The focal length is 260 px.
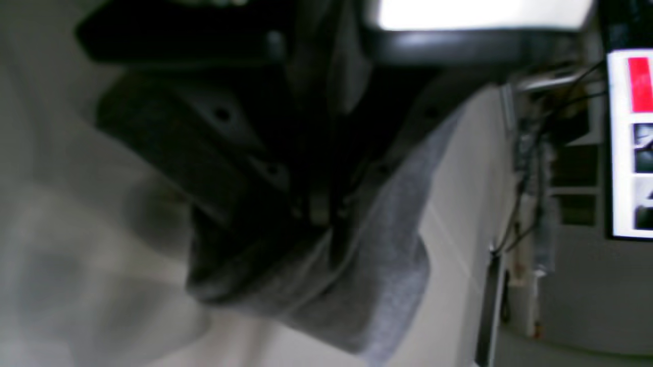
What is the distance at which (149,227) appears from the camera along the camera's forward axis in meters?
0.112

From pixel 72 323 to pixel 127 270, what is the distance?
2.3 cm

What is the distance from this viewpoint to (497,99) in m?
0.604

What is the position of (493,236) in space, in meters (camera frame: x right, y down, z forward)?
(0.338, 0.111, 0.549)

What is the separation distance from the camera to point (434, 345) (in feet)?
1.071

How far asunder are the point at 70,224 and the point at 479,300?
55.2 cm

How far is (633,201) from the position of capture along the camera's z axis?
1.656 ft

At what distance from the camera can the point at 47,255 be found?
0.090m

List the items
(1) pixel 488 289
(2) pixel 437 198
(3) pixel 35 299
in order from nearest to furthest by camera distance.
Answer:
(3) pixel 35 299 < (2) pixel 437 198 < (1) pixel 488 289

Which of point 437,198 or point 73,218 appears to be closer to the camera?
point 73,218

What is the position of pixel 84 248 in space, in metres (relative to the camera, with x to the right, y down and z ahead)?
(-0.086, 0.024, 0.098)

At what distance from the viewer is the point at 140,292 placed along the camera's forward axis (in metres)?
0.110

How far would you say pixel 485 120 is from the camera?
21.10 inches

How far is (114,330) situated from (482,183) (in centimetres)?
55.1

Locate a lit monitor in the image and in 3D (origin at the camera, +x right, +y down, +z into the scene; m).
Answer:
(629, 143), at (0.600, -0.076, 0.520)

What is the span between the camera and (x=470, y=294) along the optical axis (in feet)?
1.416

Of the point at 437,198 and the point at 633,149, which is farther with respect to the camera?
the point at 633,149

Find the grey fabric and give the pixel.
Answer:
(378, 259)

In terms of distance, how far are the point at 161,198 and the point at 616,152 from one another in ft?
2.536
